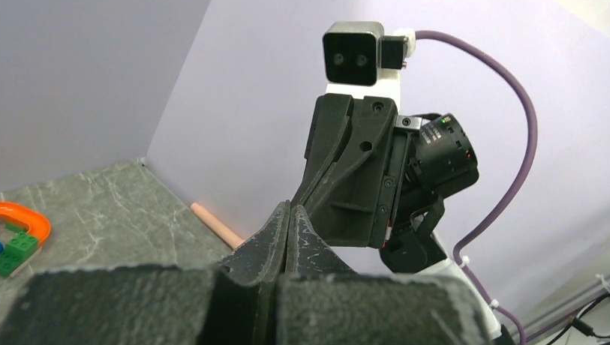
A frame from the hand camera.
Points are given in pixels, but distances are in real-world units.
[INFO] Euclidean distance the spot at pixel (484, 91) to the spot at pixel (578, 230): 13.4 inches.
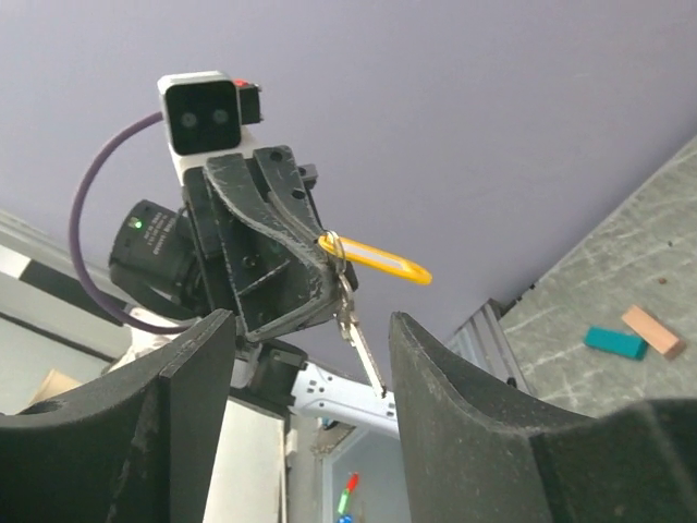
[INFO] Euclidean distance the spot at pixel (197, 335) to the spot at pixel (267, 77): 22.9 inches.
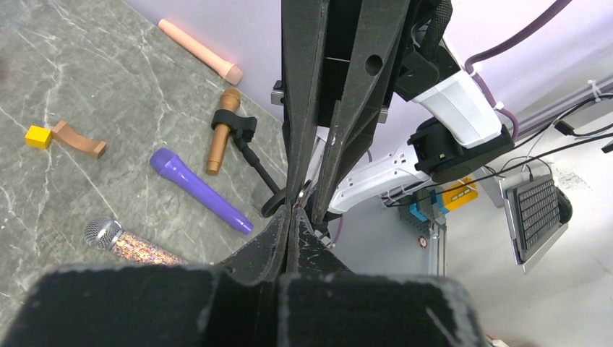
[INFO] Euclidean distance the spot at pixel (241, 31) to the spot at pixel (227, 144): 10.9 inches.
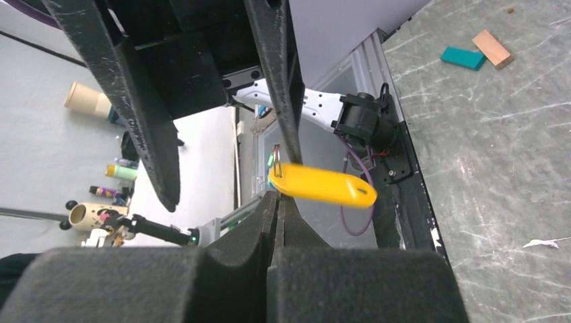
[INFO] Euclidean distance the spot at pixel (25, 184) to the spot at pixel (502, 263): 111.8 inches.
